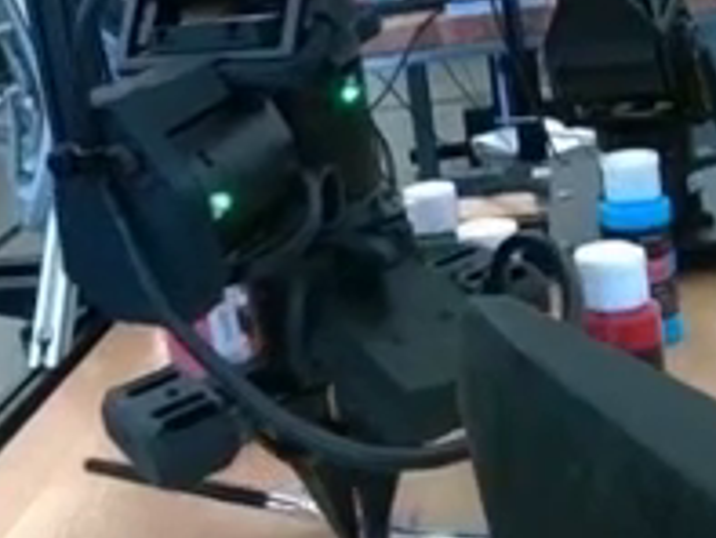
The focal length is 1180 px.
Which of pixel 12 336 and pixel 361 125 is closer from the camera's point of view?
pixel 361 125

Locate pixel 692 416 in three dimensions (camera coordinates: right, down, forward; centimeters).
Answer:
(2.2, 1.0, 8.6)

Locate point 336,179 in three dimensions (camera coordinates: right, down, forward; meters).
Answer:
(-0.008, -0.031, 0.407)

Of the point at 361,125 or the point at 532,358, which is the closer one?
the point at 532,358

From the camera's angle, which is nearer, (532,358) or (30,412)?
(532,358)

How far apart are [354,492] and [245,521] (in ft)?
0.239

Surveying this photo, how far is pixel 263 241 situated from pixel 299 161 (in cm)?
3.2

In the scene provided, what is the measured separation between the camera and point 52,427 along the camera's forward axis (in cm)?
64.8

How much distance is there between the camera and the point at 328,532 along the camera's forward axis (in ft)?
1.688

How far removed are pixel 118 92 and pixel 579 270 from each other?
23.0 cm

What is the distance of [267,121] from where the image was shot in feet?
1.255

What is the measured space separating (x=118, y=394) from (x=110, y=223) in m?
0.096

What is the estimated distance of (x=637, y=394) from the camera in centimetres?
9.0

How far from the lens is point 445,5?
205.1cm

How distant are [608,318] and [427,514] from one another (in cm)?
11.1

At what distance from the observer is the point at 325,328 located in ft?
1.424

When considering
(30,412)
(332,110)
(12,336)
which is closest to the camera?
(332,110)

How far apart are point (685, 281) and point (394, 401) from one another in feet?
1.184

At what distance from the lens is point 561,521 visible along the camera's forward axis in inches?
3.68

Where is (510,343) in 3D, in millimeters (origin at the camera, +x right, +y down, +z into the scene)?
(12, 6, 101)

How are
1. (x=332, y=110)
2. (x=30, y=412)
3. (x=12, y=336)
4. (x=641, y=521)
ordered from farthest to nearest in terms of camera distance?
(x=12, y=336) > (x=30, y=412) > (x=332, y=110) > (x=641, y=521)

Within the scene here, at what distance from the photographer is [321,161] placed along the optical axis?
1.323 ft

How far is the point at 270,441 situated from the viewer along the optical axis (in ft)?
1.454
